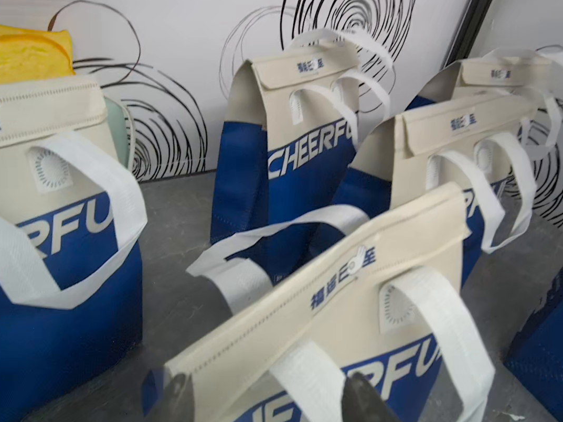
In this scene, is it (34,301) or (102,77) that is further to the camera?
(102,77)

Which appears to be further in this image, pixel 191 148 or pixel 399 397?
pixel 191 148

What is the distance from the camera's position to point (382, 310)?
0.215 meters

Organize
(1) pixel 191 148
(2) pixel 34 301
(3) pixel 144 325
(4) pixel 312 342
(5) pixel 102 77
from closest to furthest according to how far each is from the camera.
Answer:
(4) pixel 312 342, (2) pixel 34 301, (3) pixel 144 325, (5) pixel 102 77, (1) pixel 191 148

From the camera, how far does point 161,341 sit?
396 millimetres

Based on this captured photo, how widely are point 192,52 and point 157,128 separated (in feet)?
0.459

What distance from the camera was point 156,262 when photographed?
0.476 meters

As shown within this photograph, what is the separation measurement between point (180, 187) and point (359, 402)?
56.2 centimetres

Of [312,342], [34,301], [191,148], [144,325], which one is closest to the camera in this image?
[312,342]

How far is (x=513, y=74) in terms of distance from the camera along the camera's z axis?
532 millimetres

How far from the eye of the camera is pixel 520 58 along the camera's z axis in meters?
0.521

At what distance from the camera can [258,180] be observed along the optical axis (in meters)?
0.428

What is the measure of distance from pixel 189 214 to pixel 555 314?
479 mm

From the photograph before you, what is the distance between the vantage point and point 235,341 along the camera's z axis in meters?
0.139

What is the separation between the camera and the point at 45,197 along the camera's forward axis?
0.253 metres

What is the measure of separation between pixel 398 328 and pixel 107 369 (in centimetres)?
28.4

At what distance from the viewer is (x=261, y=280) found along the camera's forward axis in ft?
0.616

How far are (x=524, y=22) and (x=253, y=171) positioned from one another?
0.695m

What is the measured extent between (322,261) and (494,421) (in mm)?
364

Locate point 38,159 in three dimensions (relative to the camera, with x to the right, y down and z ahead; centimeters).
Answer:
(-17.5, -3.5, 24.3)

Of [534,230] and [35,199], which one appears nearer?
[35,199]

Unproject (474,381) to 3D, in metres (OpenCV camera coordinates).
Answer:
(0.102, 0.084, 0.198)

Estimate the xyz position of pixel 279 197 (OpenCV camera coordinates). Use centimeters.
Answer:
(-0.3, -1.5, 39.9)
